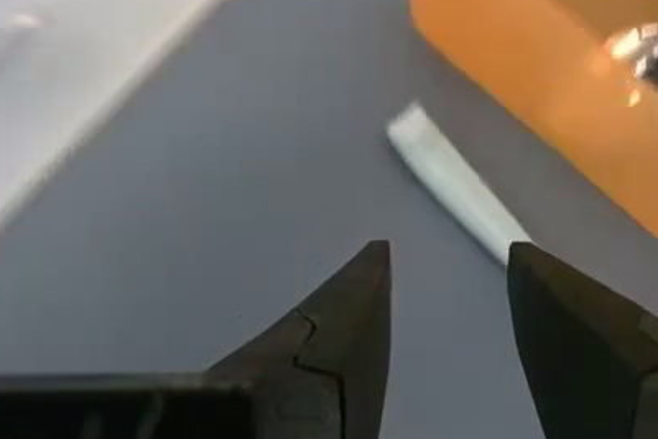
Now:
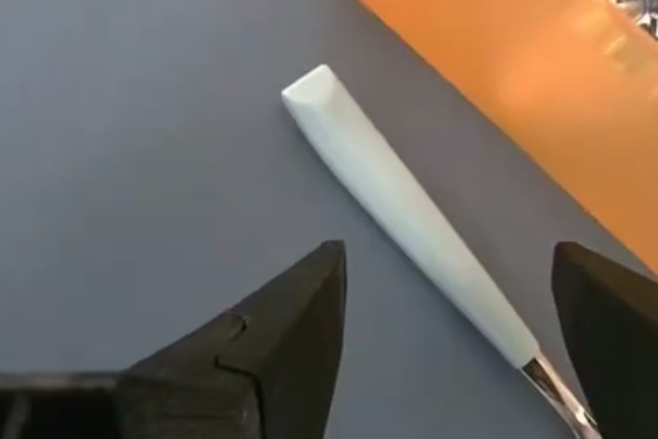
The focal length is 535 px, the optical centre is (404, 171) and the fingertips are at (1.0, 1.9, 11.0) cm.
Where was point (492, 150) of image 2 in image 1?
[543, 160]
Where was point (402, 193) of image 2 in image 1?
[478, 201]
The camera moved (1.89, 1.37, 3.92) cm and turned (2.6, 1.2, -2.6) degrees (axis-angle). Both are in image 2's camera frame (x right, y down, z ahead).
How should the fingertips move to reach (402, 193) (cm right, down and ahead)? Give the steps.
In image 1: (478, 201)
Lens distortion: small
With the camera's turn undone = (478, 201) rotated by (-2.6, -1.2, 2.6) degrees = (465, 228)
Shift in x = 465 − 402 = 63 px
Pixels from centre = 465 − 404 = 61 px
Depth = (focal length × move right − pixels from centre × move ahead) ÷ shift = (535 × 1.89 − 61 × 3.92) ÷ 63 = (1011.15 − 239.12) ÷ 63 = 772.03 ÷ 63 = 12.3 cm
Right of the camera = (x − centre x) × depth ÷ focal length = (402 − 404) × 12.3 ÷ 535 = 0.0 cm
Down from the camera = (y − centre y) × depth ÷ focal length = (193 − 171) × 12.3 ÷ 535 = 0.5 cm
From the fingertips = (right, down, depth) − fingertips = (0.0, 0.5, 12.3) − (1.0, 1.9, 11.0) = (-1.0, -1.4, 1.3) cm
Between the fingers? no
